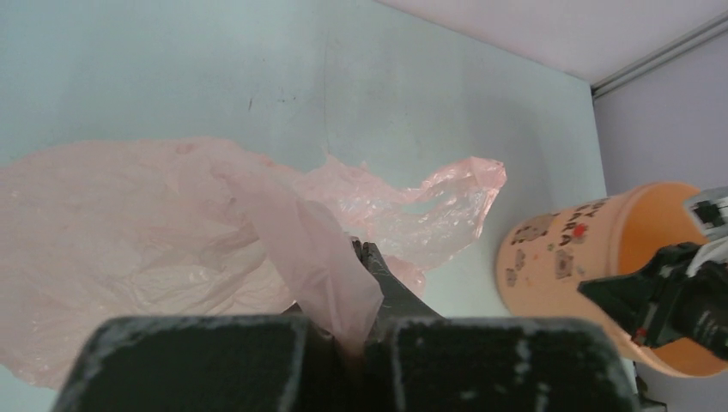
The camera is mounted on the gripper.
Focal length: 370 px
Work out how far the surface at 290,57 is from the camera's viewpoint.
58.1 cm
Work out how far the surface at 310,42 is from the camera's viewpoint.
60.3 cm
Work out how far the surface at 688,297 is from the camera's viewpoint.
33.0 cm
